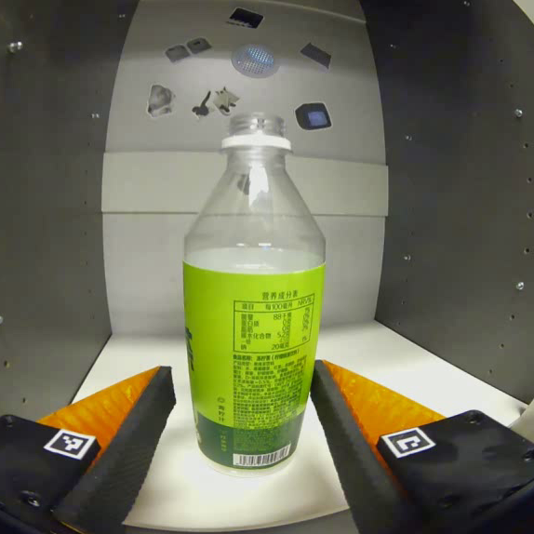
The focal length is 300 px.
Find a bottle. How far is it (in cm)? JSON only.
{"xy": [254, 265], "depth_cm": 9.7}
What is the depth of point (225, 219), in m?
0.10
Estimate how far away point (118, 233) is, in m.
0.31
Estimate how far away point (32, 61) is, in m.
0.12
